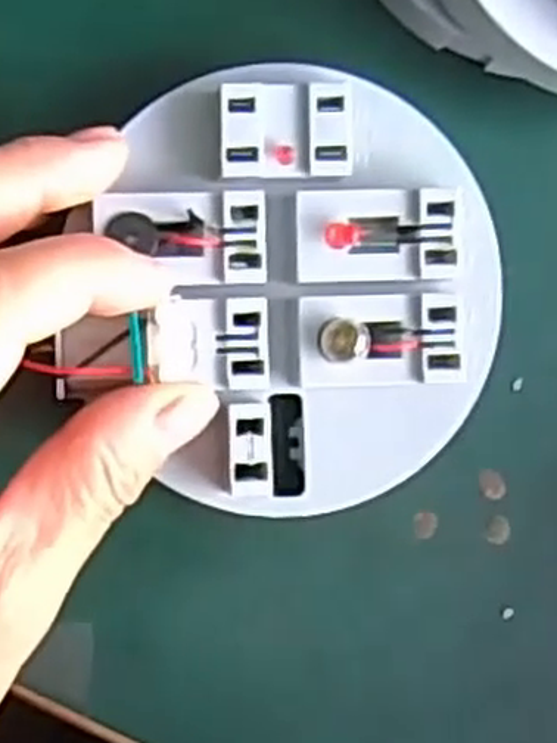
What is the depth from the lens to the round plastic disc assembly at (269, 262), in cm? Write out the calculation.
Opposite edges: (283, 62), (283, 518)
Physical size across the view ≈ 10.3 cm
Size in the image = 518 - 62 = 456 px
Focal length ≈ 1080 px
Depth = focal length × physical size / size in the image = 1080 × 10.3 / 456 = 24.4 cm
